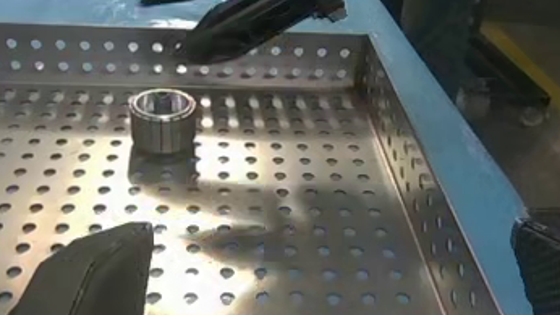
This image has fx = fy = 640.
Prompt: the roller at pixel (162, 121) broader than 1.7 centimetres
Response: Yes.

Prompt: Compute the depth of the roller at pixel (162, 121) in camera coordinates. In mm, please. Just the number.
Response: 325

